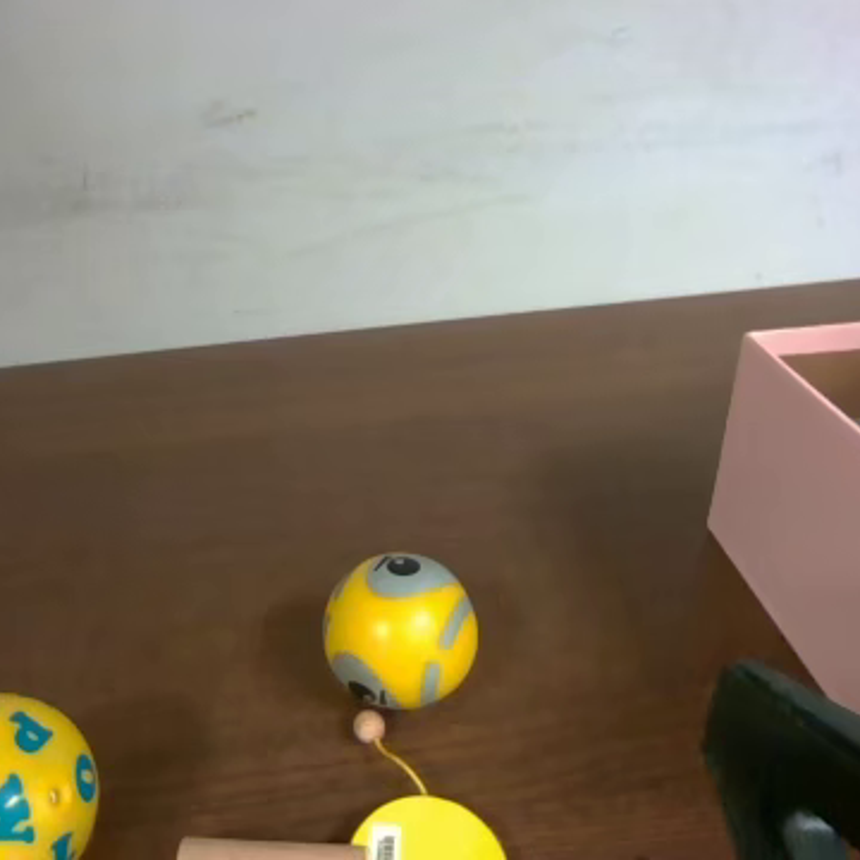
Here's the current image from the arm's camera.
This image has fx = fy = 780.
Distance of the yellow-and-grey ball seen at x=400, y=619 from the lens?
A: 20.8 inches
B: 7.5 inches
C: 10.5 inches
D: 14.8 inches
C: 10.5 inches
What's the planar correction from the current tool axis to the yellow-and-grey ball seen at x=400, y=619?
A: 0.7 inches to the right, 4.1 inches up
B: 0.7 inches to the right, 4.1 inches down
B: 0.7 inches to the right, 4.1 inches down
